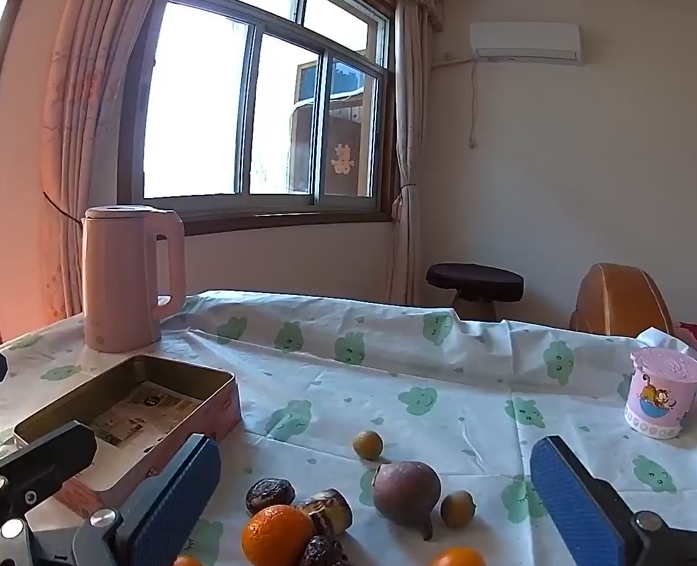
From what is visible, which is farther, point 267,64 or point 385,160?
point 385,160

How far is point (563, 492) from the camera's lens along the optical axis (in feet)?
0.240

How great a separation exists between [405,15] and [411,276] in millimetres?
1860

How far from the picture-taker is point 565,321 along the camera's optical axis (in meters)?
2.242

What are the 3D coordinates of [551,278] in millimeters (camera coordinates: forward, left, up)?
(2272, -1352, 59)

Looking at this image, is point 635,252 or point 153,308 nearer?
point 153,308

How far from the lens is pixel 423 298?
2.607 meters

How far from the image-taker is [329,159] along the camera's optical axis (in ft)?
6.932

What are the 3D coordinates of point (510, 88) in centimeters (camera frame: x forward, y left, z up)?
(222.5, -109.2, 140.7)

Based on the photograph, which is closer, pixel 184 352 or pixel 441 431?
pixel 441 431

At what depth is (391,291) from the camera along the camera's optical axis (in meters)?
2.598

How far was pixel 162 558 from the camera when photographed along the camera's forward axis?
6.2cm

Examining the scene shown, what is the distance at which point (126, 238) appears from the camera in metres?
0.485

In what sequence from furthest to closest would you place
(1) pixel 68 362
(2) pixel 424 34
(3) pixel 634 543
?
(2) pixel 424 34
(1) pixel 68 362
(3) pixel 634 543

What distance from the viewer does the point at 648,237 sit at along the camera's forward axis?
1.832 meters

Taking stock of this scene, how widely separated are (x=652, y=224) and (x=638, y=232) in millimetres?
118

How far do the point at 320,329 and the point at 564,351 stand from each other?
1.127ft

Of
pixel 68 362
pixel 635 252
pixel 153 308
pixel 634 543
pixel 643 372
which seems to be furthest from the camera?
pixel 635 252

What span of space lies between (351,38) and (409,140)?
2.751ft

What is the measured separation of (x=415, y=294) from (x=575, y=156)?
148.1cm

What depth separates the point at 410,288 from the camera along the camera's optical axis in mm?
2549

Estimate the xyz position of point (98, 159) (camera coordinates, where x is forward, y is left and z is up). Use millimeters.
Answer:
(947, 782, 411)

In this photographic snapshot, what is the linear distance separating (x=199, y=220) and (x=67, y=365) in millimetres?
1030
